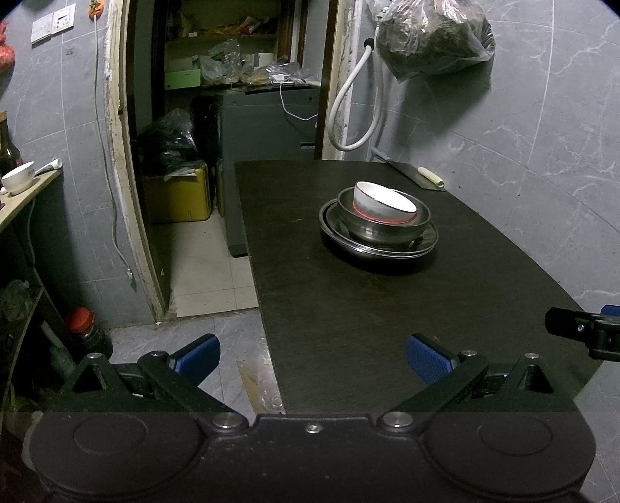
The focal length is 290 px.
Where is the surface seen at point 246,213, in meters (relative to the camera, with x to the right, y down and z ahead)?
(-0.105, -0.085, 0.436)

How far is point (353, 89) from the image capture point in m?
0.821

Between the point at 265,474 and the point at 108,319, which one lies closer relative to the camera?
the point at 265,474

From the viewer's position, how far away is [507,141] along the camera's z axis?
0.434 metres

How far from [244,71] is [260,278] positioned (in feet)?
6.420

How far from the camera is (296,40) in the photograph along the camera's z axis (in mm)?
1529

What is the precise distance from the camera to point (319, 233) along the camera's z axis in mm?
407

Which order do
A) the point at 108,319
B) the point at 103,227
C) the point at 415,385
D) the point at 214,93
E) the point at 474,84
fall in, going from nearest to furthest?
the point at 415,385
the point at 474,84
the point at 103,227
the point at 108,319
the point at 214,93

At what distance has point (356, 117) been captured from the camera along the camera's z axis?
87.5cm

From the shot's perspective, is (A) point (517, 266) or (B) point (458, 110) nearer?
(A) point (517, 266)

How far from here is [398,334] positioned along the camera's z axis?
27.3cm

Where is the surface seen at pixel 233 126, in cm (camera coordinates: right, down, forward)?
(-35.0, -61.6, 111.6)

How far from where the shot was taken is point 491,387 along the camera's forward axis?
0.078m

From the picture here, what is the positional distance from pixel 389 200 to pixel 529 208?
0.995ft

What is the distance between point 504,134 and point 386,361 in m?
0.504

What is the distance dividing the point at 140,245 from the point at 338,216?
862mm

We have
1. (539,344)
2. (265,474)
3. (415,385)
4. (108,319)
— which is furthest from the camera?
(108,319)

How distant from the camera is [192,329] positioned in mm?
1154

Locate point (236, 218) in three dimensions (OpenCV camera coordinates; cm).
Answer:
(-39.3, -25.4, 142.8)

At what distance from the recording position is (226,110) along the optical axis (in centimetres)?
106.0

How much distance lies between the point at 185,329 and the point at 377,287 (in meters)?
1.063

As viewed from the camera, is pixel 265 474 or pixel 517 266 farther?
pixel 517 266

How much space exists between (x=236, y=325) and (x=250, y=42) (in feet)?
6.125
